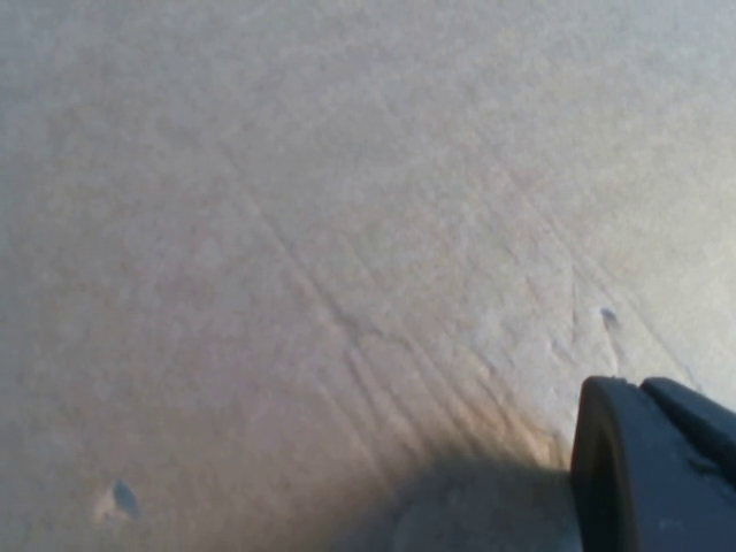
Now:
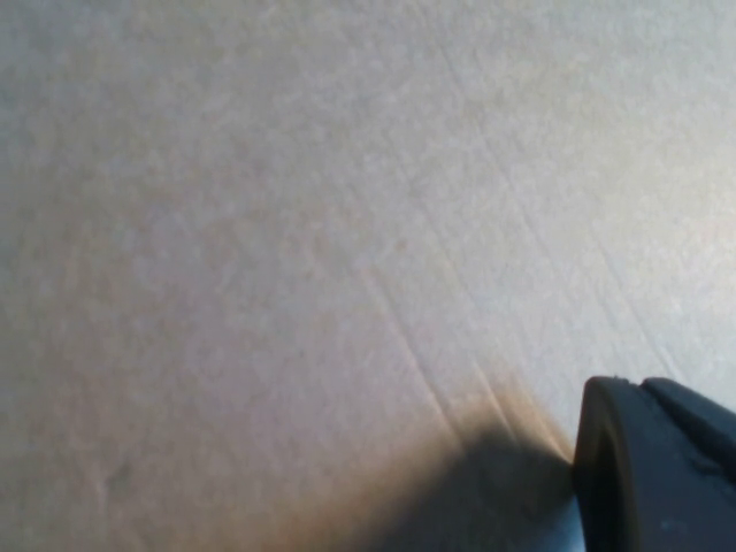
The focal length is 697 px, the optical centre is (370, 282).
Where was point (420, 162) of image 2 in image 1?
hidden
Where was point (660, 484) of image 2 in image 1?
on the gripper
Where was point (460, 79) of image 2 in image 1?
hidden
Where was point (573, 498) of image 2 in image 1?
on the gripper
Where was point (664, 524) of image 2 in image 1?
on the gripper
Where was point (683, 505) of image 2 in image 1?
on the gripper
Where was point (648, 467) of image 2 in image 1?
on the gripper
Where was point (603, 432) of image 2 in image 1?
on the gripper
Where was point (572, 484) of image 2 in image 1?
on the gripper
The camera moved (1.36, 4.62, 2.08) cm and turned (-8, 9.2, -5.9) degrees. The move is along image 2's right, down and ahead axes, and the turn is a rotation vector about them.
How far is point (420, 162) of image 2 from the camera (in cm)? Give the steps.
Same point in image 1: hidden, so can't triangulate
Estimated depth ≈ 12.6 cm
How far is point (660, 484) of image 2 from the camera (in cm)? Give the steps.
Same point in image 1: it moves with the camera, so can't triangulate
Estimated depth ≈ 8.2 cm
